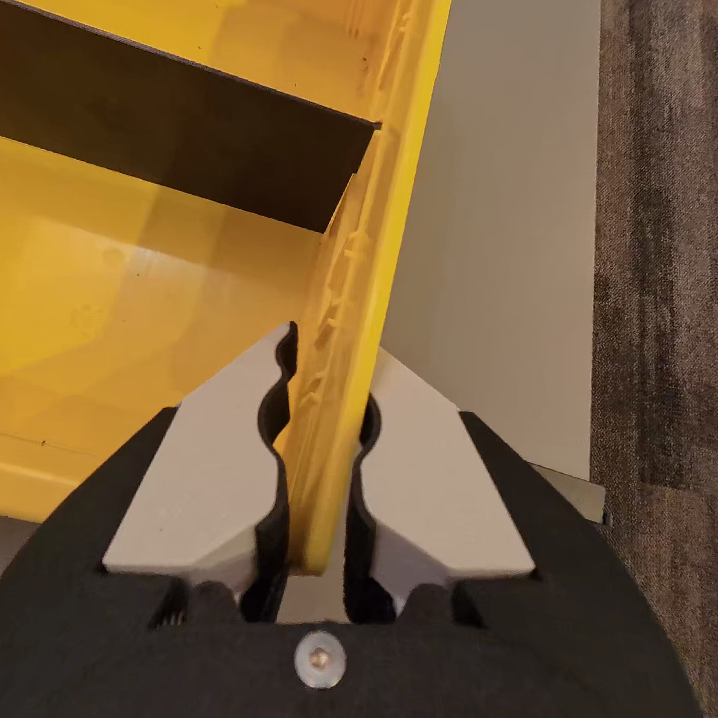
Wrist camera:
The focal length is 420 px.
**Quick one: depth of the spot at <675, 357>?**
About 1142 millimetres.

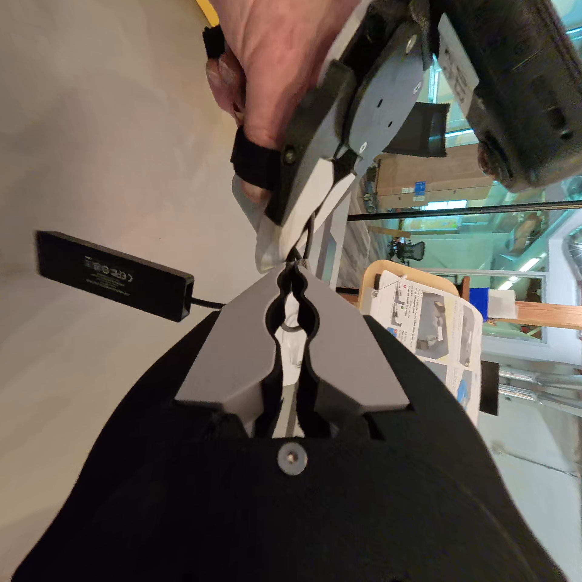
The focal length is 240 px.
**Quick one: depth of the spot at <579, 274>?**
About 2852 millimetres.

